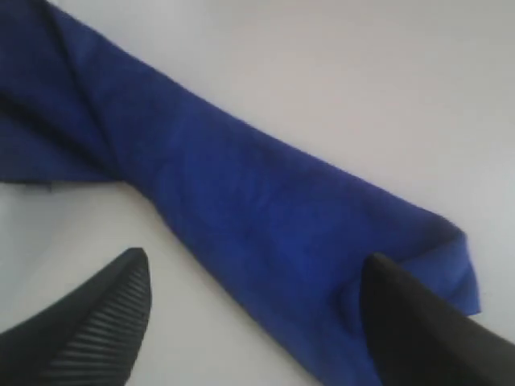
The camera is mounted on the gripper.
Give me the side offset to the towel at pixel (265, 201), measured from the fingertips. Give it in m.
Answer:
right: 0.011 m
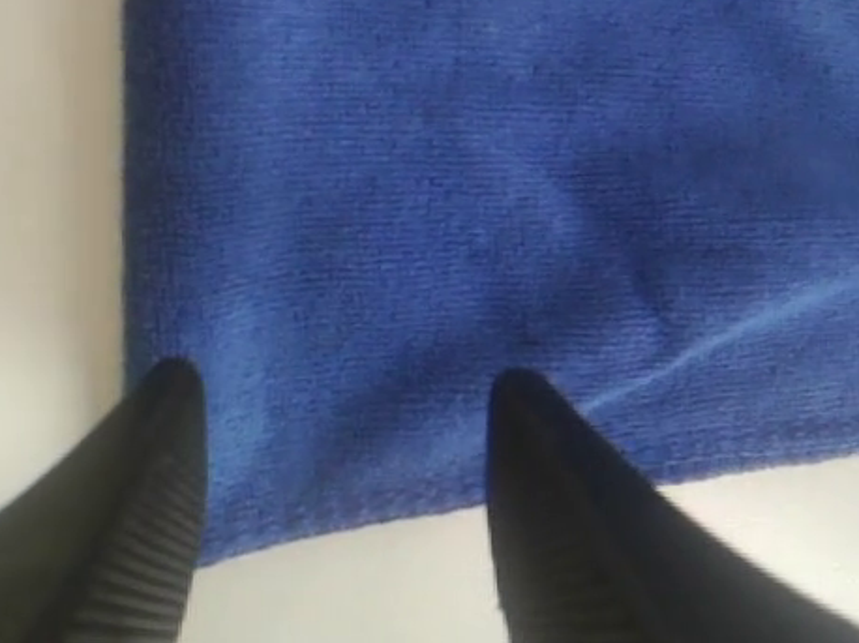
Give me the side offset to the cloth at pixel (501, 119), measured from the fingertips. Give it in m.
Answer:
right: 0.025 m
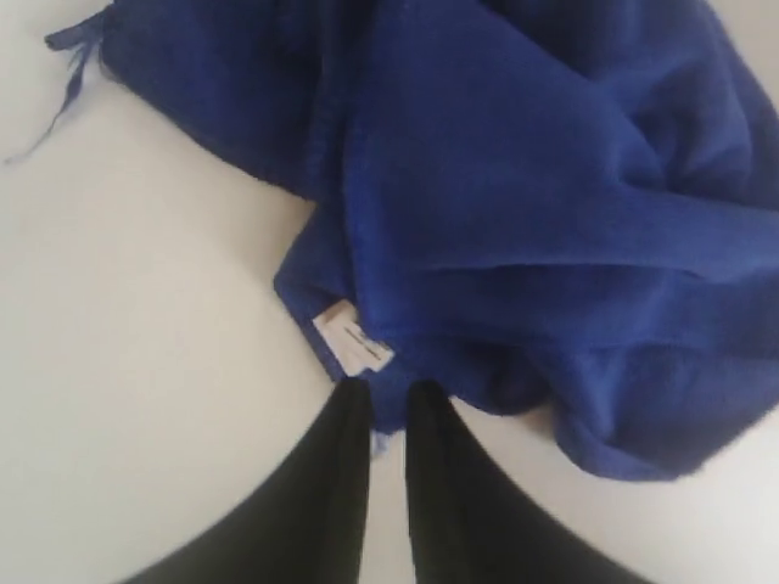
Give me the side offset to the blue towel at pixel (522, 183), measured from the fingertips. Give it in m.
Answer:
right: 0.037 m
